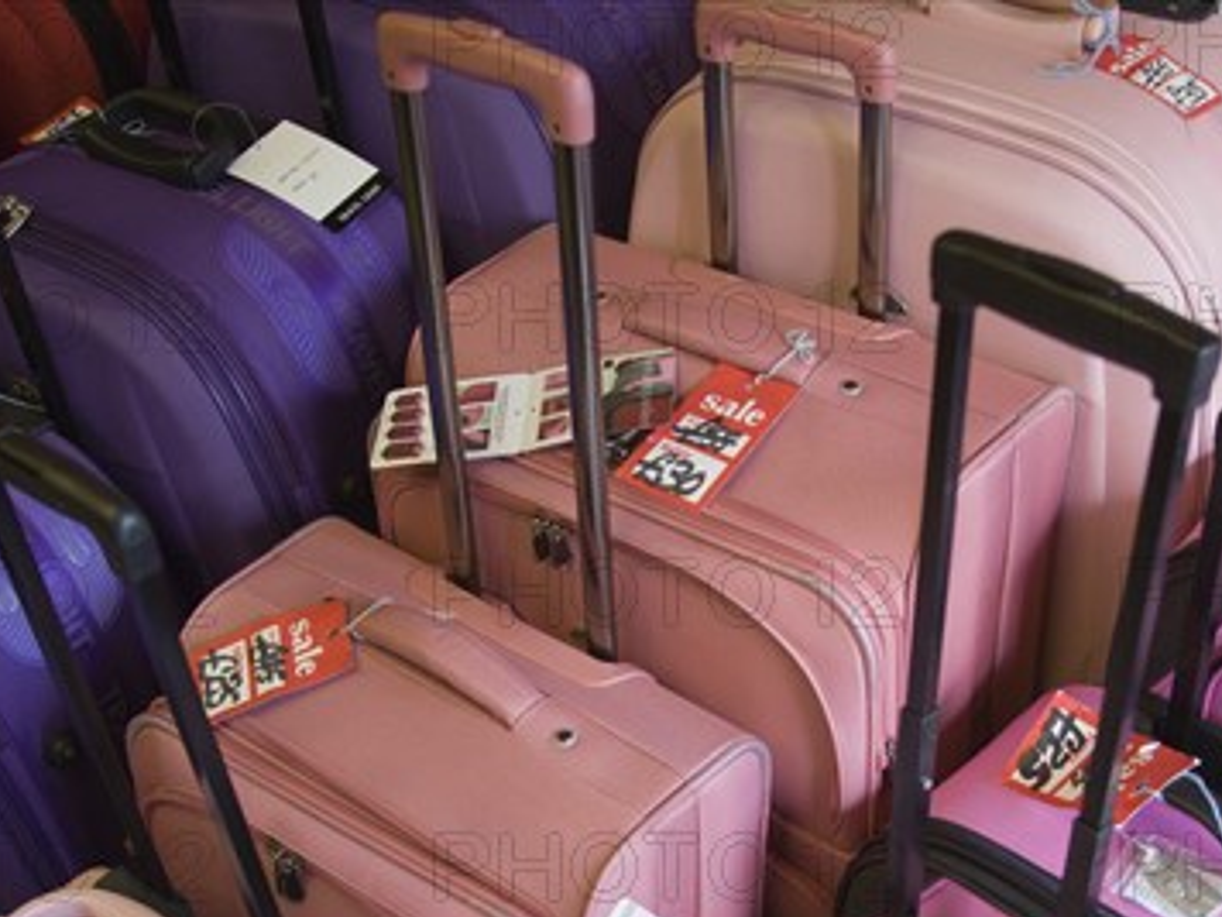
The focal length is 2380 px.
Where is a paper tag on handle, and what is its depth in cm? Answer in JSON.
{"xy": [272, 661], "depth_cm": 172.1}
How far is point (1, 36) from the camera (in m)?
2.175
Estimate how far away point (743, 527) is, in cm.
170.7
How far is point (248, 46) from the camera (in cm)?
206.8
